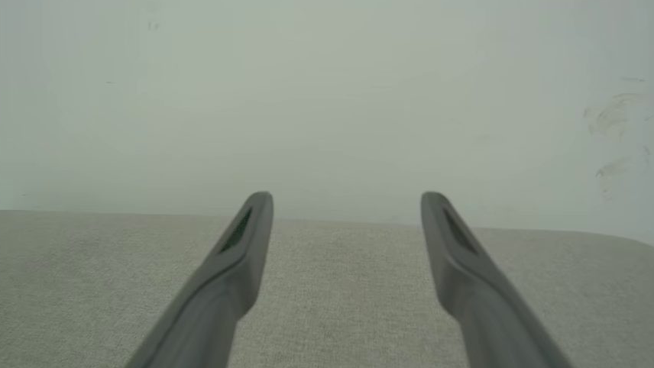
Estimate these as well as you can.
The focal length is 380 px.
less depth (the point at (x=359, y=1) vs the point at (x=308, y=126)) ... The point at (x=359, y=1).
range to the point at (x=357, y=365) ... 26 cm.
estimated depth of the point at (x=118, y=127) ... 68 cm.
